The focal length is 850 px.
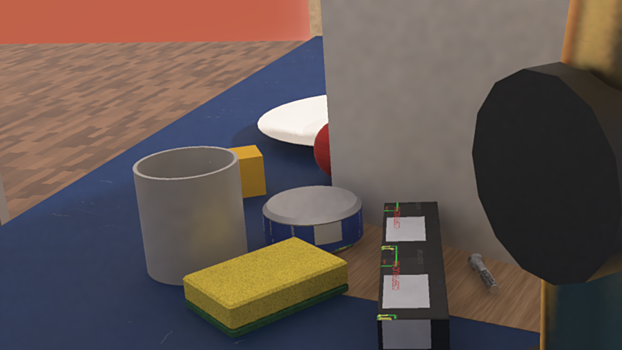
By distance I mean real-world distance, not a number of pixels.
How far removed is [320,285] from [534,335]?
6.06 inches

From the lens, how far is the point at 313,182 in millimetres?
876

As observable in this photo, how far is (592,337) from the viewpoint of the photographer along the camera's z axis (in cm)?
38.9

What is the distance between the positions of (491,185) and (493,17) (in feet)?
0.800

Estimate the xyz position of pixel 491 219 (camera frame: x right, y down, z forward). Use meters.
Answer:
(0.087, 0.021, 0.408)

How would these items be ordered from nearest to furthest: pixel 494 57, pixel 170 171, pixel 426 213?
pixel 494 57, pixel 426 213, pixel 170 171

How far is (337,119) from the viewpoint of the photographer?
748mm

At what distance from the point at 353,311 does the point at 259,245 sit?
5.85 inches

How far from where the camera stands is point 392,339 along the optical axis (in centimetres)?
51.7

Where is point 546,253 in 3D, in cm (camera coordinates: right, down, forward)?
(10.4, 3.5, 37.5)

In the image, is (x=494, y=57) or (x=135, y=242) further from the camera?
(x=135, y=242)

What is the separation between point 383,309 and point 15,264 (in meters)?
0.361

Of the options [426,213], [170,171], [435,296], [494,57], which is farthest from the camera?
[170,171]

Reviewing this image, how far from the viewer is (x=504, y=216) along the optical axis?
0.398 m

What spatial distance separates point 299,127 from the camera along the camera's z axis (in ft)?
3.457

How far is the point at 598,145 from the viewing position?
333 millimetres

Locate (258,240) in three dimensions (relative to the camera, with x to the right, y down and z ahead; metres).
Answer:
(-0.046, 0.057, 0.741)

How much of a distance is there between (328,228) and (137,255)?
0.561 feet

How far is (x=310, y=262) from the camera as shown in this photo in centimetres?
63.1

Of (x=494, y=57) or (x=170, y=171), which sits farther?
(x=170, y=171)

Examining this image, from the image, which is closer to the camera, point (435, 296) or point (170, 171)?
point (435, 296)

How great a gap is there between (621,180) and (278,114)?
2.532 feet

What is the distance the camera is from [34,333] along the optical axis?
1.998ft
